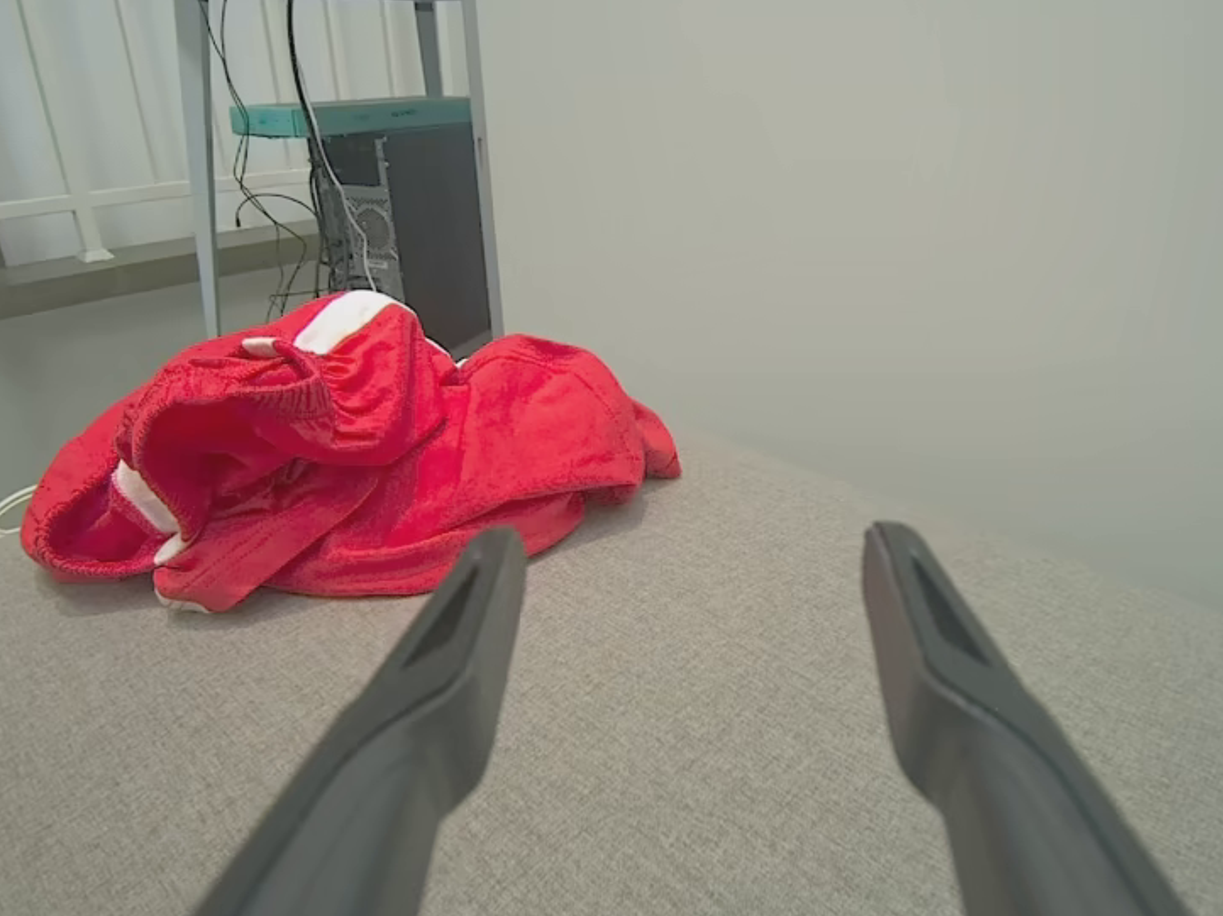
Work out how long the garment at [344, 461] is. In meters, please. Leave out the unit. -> 0.26
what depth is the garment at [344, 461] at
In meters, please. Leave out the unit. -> 0.34
